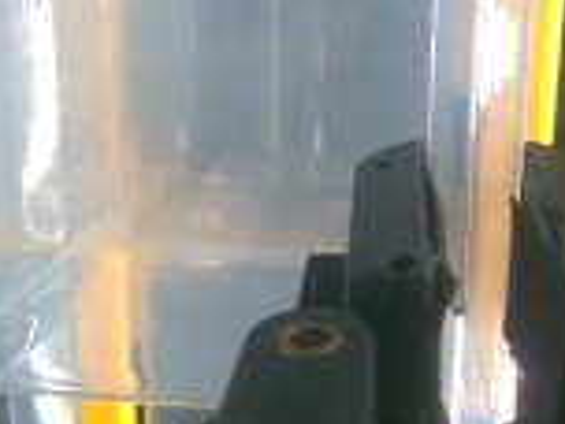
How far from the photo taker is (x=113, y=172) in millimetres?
208

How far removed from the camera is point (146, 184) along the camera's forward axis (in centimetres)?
21.1

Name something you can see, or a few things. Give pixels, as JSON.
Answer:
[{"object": "clear drawer", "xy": [221, 61]}]

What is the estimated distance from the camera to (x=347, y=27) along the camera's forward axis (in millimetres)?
195

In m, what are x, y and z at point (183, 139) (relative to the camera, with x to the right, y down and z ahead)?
(-0.024, -0.019, 0.210)

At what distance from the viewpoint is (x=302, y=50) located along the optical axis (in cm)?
20.0

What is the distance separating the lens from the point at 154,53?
0.673 feet

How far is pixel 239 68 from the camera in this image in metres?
0.205

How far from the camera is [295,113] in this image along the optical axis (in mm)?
205

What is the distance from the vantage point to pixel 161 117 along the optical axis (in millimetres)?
209
